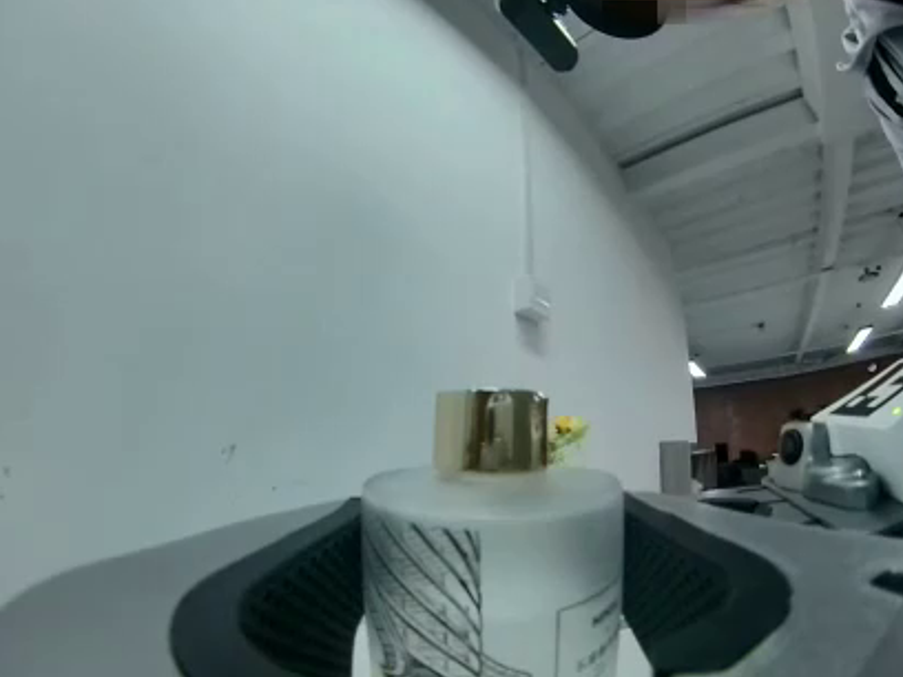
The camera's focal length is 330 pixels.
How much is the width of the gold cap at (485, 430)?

27 mm

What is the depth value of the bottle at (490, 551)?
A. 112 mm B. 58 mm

B.

